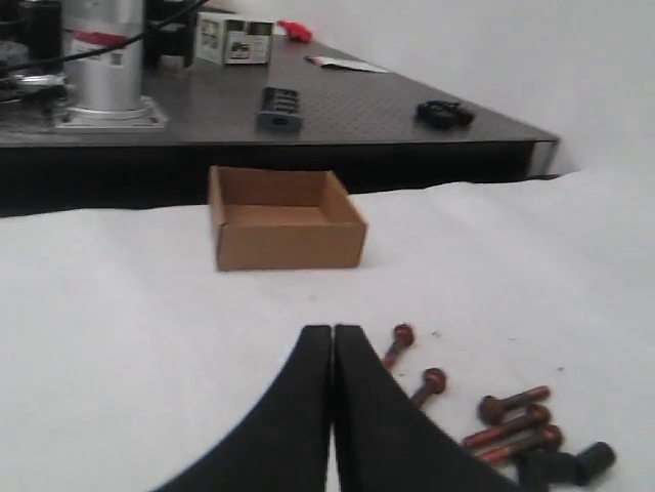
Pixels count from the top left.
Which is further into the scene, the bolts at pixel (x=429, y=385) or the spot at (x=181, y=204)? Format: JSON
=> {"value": "spot at (x=181, y=204)"}
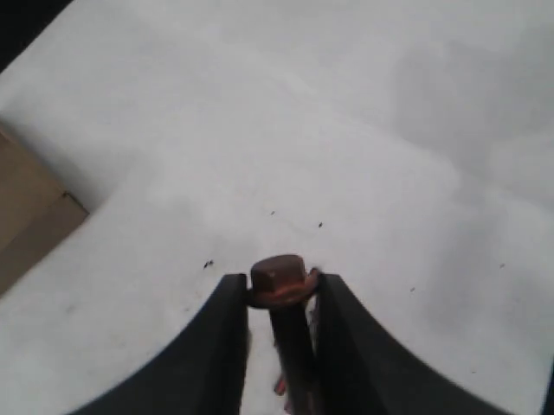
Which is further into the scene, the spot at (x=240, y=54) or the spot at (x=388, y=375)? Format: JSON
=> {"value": "spot at (x=240, y=54)"}
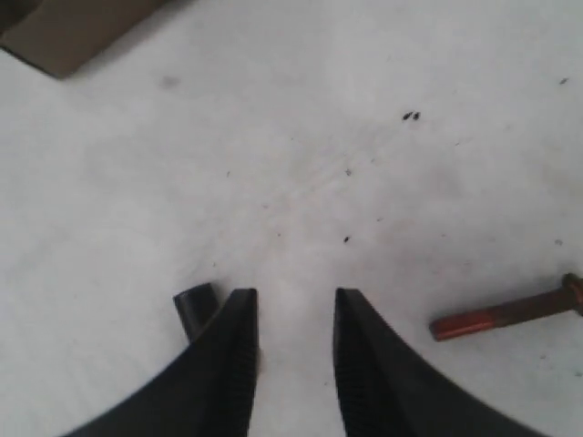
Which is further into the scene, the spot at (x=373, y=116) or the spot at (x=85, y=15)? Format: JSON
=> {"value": "spot at (x=373, y=116)"}
